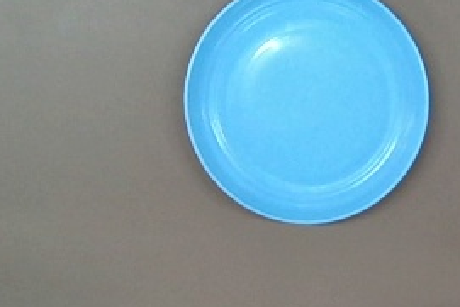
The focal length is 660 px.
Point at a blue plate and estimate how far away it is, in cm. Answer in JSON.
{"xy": [304, 102], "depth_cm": 55.1}
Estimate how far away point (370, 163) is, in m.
0.555
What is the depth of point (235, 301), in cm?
59.5
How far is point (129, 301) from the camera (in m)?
0.600
